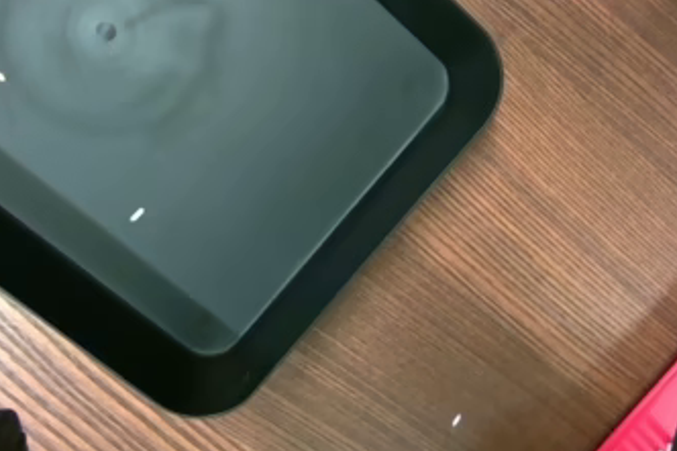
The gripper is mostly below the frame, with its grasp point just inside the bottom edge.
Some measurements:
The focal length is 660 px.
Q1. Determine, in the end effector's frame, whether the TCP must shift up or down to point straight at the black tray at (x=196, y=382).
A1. It's down.

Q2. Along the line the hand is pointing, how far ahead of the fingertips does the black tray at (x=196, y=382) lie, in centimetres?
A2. 14.7 centimeters more.

